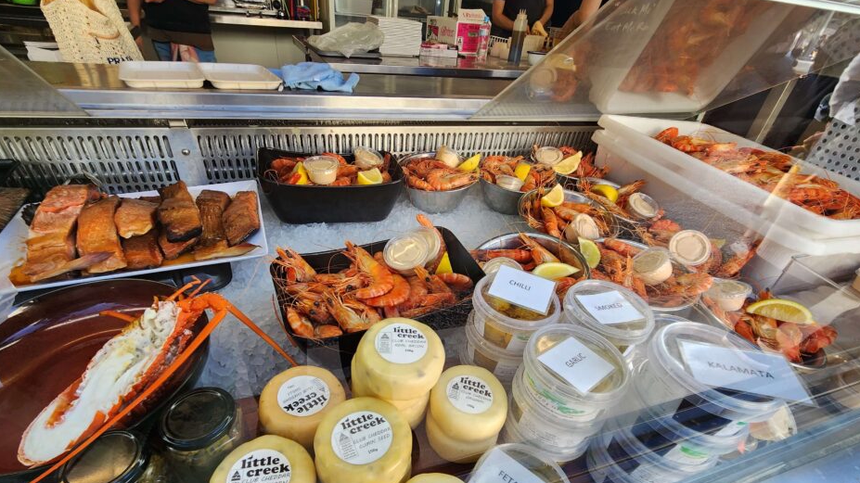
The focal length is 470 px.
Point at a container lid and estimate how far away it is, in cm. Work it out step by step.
Pixel: (685, 374)
Edges: (656, 333), (769, 410)
Size in the image = √((769 - 656)² + (410 - 333)²) = 137 px
Actual size ≈ 11.0 cm
Depth = focal length × actual size / size in the image = 470 × 11.0 / 137 = 37.7 cm
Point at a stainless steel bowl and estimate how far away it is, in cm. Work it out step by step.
Pixel: (546, 244)
Edges: (482, 241), (586, 261)
Size in the image = √((586 - 482)² + (261 - 241)²) = 106 px
Actual size ≈ 13.5 cm
Depth = focal length × actual size / size in the image = 470 × 13.5 / 106 = 59.9 cm
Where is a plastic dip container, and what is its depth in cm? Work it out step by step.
Pixel: (693, 394)
Edges: (648, 345), (751, 421)
Size in the image = √((751 - 648)² + (421 - 345)²) = 128 px
Actual size ≈ 10.0 cm
Depth = focal length × actual size / size in the image = 470 × 10.0 / 128 = 36.7 cm
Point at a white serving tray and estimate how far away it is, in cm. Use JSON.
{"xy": [20, 231], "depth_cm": 52.2}
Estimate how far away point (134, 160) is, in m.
0.59
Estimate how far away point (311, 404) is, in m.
0.36
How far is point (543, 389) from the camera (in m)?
0.35
